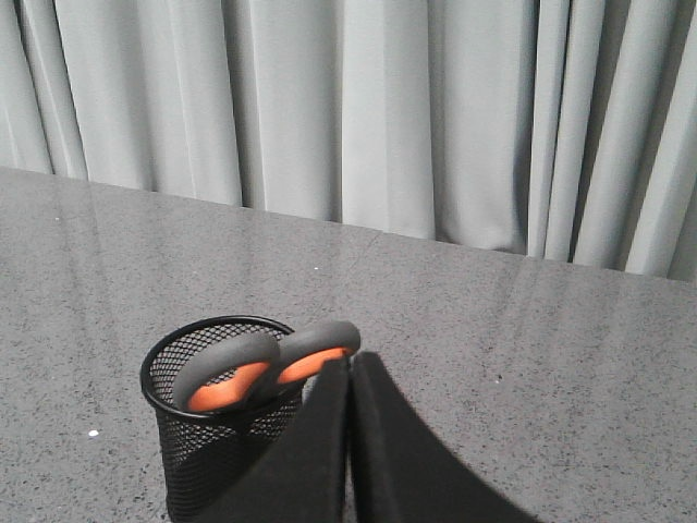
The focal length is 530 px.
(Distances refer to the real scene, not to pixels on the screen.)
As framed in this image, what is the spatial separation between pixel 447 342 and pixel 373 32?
1.222ft

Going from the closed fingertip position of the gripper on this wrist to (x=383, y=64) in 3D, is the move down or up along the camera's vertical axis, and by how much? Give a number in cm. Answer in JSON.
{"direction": "up", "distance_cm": 25.1}

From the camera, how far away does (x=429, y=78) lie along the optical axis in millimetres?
655

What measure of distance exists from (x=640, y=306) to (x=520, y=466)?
286 mm

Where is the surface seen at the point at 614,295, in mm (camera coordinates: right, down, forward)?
(280, 49, 574)

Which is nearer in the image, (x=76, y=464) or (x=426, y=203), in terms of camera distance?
(x=76, y=464)

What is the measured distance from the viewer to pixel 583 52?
57.5cm

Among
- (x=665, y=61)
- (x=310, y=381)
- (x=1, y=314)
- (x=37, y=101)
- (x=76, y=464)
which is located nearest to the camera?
(x=76, y=464)

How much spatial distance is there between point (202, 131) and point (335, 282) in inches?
12.60

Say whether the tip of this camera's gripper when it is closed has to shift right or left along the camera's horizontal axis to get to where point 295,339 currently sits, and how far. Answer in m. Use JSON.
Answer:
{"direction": "left", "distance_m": 0.023}

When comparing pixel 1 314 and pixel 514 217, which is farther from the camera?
pixel 514 217

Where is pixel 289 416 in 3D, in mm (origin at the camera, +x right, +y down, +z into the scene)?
(-33, 87, 280)

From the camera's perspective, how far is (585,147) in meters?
0.63

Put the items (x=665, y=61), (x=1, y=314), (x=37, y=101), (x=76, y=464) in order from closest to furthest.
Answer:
(x=76, y=464) → (x=1, y=314) → (x=665, y=61) → (x=37, y=101)

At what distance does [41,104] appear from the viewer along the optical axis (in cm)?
82.8

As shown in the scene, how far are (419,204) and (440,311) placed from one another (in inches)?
8.10

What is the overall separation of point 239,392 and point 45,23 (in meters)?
0.75

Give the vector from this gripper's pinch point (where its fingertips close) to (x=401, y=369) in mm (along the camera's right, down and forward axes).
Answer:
(40, 69, 330)

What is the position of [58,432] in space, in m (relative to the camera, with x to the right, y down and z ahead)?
(-0.202, 0.125, 0.369)

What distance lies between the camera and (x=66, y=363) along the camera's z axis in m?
0.44

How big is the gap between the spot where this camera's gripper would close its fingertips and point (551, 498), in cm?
27.8

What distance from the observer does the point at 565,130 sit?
61.1 centimetres

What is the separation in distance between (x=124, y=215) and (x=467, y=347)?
50.2 centimetres

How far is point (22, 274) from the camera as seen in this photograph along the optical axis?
57.3cm

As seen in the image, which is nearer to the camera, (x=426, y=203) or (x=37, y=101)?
(x=426, y=203)

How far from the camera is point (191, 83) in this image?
0.71 metres

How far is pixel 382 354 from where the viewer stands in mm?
466
